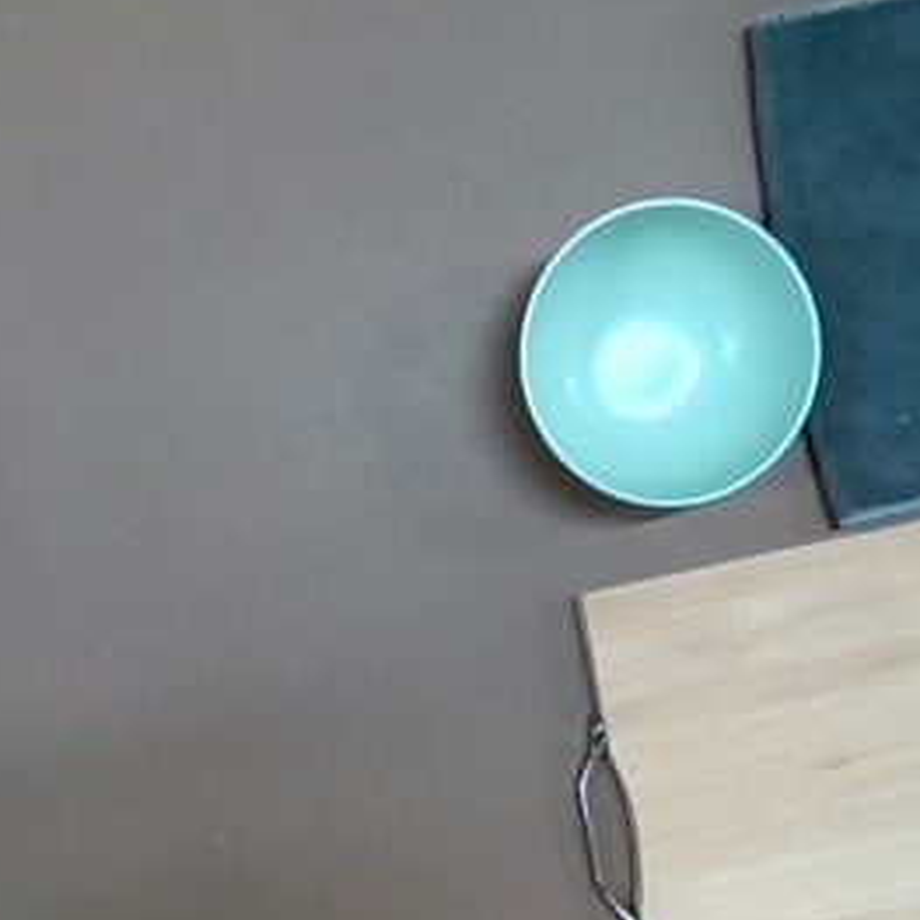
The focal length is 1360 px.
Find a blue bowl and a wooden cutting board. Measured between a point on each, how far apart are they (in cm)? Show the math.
Blue bowl: pixel (673, 316), depth: about 62.8 cm
Wooden cutting board: pixel (869, 778), depth: about 65.6 cm
Offset in the image plane: about 24.0 cm
Depth offset = 65.6 - 62.8 = 2.8 cm
Total distance = sqrt(offset in the image plane^2 + depth offset^2) = sqrt(24.0^2 + 2.8^2) = 24.2 cm
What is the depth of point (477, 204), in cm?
63.3
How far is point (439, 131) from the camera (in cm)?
62.9
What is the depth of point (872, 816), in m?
0.658
